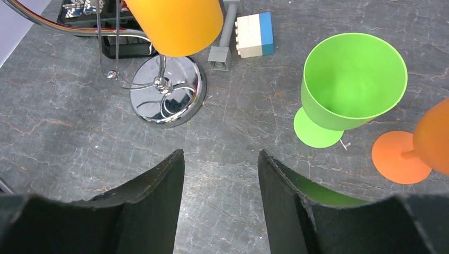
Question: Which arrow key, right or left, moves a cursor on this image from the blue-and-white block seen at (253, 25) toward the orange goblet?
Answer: Right.

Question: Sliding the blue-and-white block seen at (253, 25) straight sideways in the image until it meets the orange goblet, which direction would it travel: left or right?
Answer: Right.

